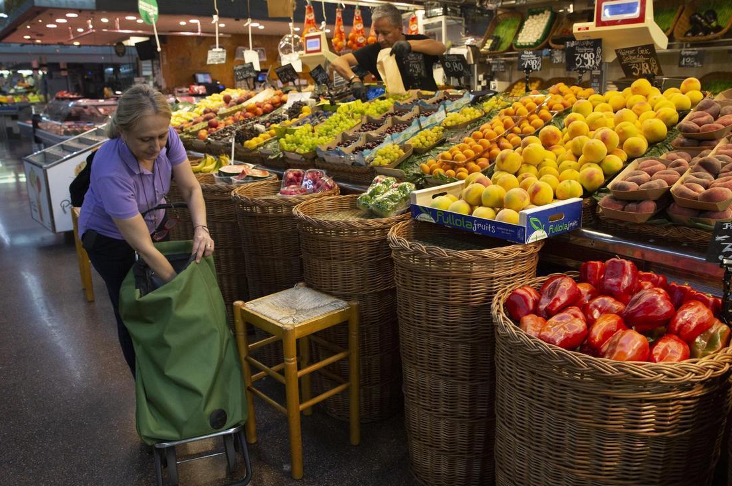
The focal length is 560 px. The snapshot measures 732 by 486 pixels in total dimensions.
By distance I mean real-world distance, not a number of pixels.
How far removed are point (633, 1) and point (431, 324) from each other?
2.04 m

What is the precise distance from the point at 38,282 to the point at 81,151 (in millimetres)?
1428

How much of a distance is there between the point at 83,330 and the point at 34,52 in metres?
25.0

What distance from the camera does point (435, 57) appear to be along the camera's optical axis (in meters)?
4.69

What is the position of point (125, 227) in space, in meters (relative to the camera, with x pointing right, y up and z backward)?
(-0.90, 0.06, -2.13)

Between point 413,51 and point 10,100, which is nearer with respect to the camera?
point 413,51

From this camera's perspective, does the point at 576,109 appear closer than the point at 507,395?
No

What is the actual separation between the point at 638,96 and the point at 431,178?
3.29 ft

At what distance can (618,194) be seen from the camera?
75.1 inches

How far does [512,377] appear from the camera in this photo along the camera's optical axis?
1.56 meters

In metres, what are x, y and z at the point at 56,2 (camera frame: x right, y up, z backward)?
(-6.30, 4.91, -11.56)

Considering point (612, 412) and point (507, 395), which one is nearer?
point (612, 412)

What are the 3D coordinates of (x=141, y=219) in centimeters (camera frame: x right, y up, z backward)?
(-86, 9, -217)

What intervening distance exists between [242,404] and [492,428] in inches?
37.8

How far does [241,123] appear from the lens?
5079mm

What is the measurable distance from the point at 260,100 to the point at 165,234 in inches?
138

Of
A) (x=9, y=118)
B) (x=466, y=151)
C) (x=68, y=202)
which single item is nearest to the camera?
(x=466, y=151)

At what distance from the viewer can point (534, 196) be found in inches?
80.0

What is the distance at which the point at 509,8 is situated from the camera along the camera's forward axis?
239 inches

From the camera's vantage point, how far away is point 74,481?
2.32m

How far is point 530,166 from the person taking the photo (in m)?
2.29

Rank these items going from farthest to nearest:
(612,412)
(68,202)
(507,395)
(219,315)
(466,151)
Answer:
(68,202) > (466,151) > (219,315) > (507,395) > (612,412)

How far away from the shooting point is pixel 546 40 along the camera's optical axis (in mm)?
5313
